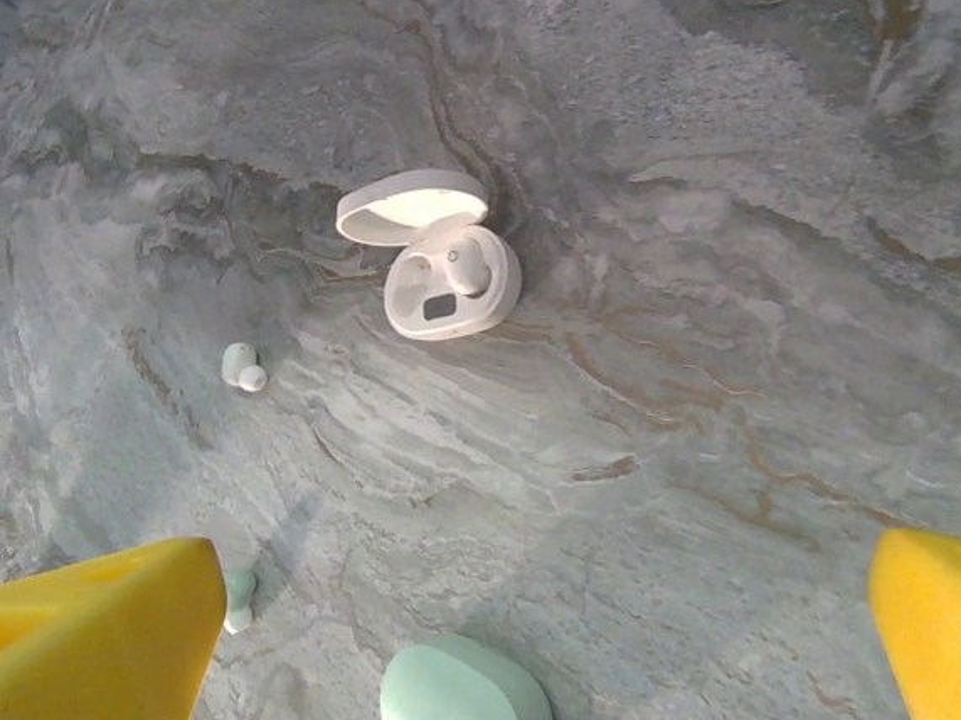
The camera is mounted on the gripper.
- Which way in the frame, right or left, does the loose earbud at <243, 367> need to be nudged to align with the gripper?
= right
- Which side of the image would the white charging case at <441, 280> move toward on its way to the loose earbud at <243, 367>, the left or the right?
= left
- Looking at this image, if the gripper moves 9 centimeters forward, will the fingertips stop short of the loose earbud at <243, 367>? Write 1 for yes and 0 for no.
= 1
